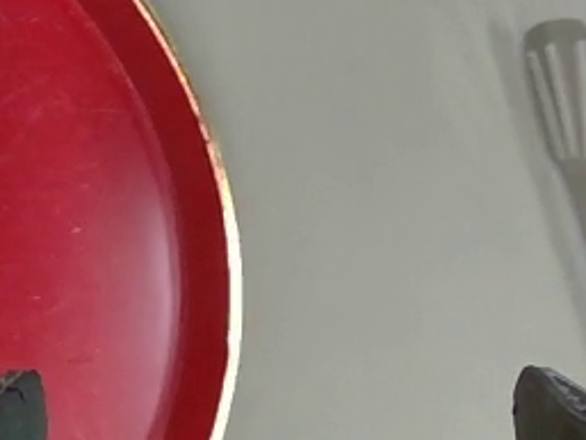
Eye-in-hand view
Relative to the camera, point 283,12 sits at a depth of 32.4cm.
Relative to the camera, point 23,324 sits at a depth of 28.0cm.
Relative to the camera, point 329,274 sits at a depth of 32.9cm.
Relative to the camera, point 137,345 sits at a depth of 29.5cm.
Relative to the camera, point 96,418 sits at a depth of 28.9cm.
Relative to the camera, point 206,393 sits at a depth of 28.8cm.
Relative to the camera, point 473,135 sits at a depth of 35.6cm.
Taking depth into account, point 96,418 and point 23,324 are 3.9cm apart.
